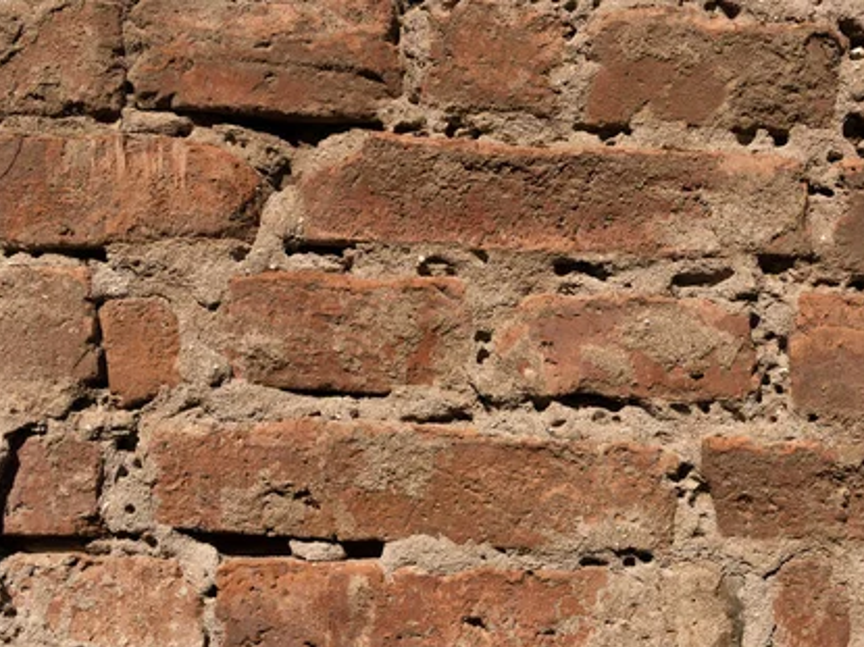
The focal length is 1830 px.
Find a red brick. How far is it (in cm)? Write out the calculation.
Pixel: (411, 487)
Edge pixels: (161, 471), (673, 500)
Span in the image = √((673 − 161)² + (500 − 471)²) = 513 px
Real span ≈ 26.5 cm
Depth = focal length × real span / span in the image = 1830 × 26.5 / 513 = 94.5 cm
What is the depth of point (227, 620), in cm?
94.7
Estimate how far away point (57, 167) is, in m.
0.938
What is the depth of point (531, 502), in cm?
94.5
